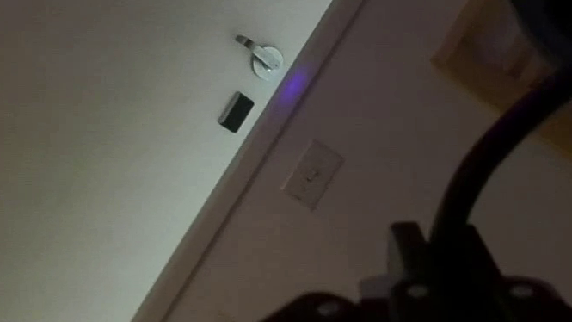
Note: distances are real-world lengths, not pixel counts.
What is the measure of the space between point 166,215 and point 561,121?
104.5cm

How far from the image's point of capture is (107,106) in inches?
63.62

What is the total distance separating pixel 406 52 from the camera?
3.833 ft

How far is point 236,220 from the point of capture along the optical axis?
1185mm

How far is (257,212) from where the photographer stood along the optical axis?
1182 mm

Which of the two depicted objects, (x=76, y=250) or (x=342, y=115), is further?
(x=76, y=250)

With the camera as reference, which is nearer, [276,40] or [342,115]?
[342,115]

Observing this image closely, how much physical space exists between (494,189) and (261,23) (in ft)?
2.661

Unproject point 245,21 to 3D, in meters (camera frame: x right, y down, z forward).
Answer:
(-0.102, -0.357, 1.674)

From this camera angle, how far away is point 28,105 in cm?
155.9

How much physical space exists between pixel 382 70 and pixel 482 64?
0.180 m

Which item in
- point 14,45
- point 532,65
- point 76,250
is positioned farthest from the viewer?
point 76,250

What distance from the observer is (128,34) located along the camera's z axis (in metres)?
1.593

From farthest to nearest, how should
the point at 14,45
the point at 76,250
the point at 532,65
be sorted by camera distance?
the point at 76,250 > the point at 14,45 > the point at 532,65

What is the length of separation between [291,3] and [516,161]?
0.799 metres

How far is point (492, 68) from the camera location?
1.126 m

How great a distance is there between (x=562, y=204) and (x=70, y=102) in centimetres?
114.8

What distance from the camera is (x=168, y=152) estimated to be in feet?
5.560

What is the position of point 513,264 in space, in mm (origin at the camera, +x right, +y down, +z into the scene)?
(428, 194, 1150)

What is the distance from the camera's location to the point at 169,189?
5.631 ft

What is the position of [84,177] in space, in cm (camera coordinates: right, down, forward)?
(-50.8, 4.5, 163.5)

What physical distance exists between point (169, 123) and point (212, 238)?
57.4cm
